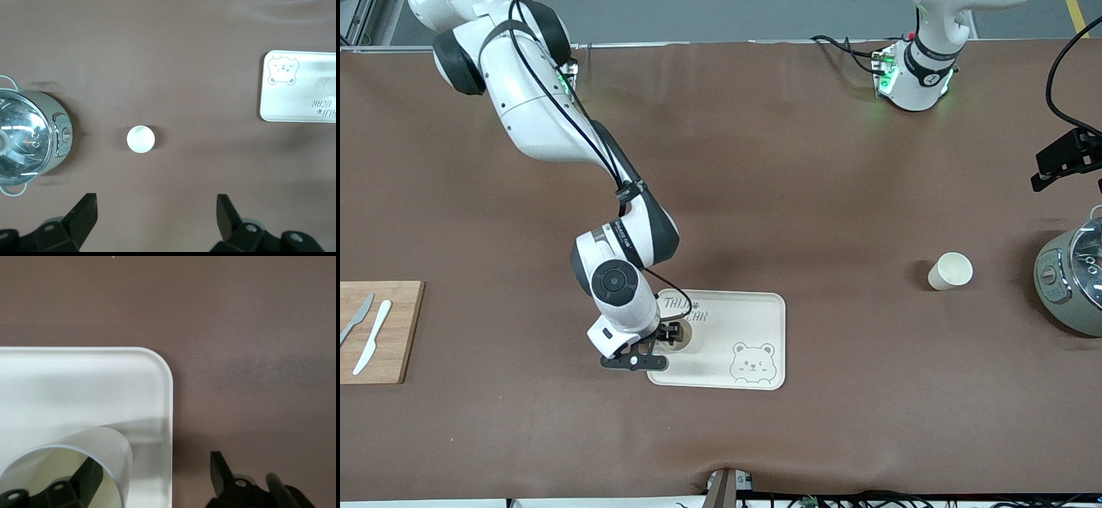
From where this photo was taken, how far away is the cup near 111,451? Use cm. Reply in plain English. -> From the lens, the cup near 111,451 is about 13.9 cm away.
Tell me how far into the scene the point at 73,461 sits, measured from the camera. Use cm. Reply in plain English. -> From the viewpoint of this photo, the point at 73,461 is 19.3 cm away.
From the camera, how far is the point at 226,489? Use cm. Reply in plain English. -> The camera is separated from the point at 226,489 by 10.3 cm.
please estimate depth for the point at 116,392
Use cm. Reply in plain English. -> The estimated depth of the point at 116,392 from the camera is 19.6 cm.
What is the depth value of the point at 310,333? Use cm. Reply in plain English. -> Measured from the camera, the point at 310,333 is 19.5 cm away.
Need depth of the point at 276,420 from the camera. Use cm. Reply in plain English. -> The scene depth at the point at 276,420 is 19.8 cm.
